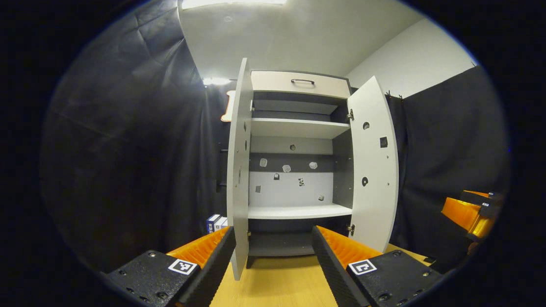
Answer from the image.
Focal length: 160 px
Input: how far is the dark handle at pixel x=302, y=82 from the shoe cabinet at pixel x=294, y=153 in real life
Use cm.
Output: 46.1 centimetres.
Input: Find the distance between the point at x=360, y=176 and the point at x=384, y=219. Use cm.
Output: 23.6 centimetres.
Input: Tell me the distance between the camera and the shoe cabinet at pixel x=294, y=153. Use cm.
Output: 92.3 centimetres.
